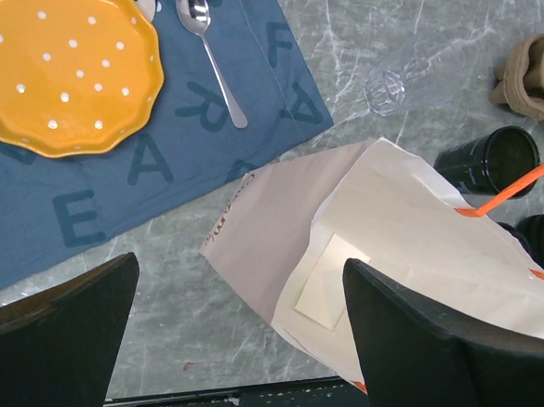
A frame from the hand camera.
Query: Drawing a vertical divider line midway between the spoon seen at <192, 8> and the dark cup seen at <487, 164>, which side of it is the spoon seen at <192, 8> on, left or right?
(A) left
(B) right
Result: A
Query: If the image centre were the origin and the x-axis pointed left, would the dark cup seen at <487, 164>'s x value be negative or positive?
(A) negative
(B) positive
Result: A
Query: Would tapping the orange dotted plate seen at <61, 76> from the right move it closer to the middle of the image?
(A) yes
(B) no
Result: B
